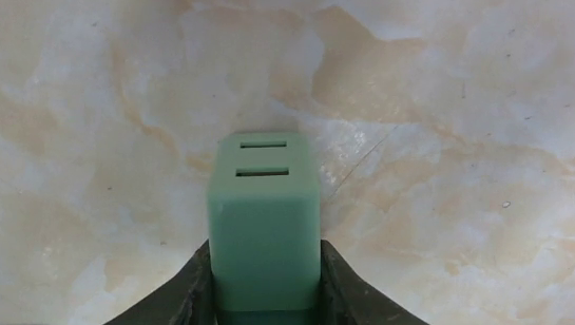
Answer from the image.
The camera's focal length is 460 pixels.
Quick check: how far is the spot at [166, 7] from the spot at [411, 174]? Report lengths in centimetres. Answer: 8.8
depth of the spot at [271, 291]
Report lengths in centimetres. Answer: 10.6
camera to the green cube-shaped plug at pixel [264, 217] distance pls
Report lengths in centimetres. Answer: 9.9
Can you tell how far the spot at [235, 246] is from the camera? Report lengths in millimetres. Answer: 101
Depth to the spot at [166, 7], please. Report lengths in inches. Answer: 4.7
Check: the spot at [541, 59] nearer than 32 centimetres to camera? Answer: Yes.
